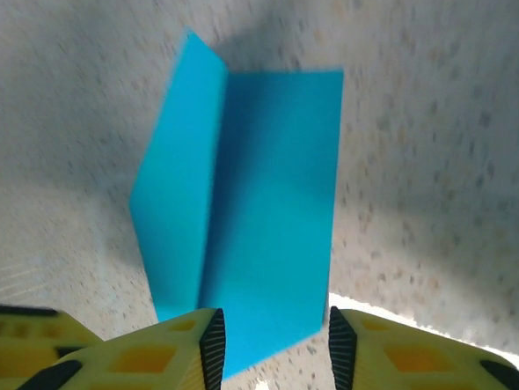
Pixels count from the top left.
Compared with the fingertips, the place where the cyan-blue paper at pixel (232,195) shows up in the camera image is higher.
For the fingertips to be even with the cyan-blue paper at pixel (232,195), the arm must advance 7 centimeters.
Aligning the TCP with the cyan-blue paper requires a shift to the left.
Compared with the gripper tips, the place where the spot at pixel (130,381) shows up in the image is lower.
